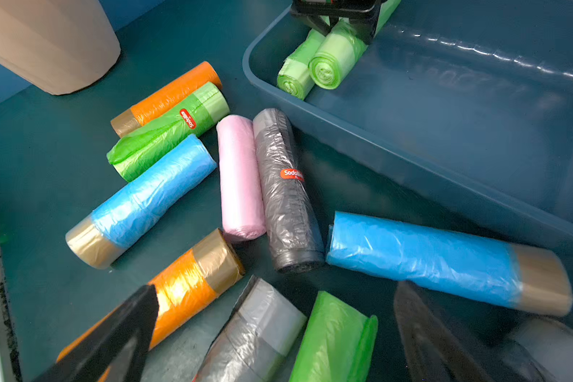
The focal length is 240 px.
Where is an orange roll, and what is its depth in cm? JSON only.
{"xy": [189, 285], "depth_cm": 19.9}
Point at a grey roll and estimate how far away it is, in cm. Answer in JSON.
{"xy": [253, 340], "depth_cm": 16.9}
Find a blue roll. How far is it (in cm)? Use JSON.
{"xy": [425, 257], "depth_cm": 17.9}
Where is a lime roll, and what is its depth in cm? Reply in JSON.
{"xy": [332, 340], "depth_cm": 16.4}
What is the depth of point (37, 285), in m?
0.265
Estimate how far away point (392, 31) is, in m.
0.366
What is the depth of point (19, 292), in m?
0.264
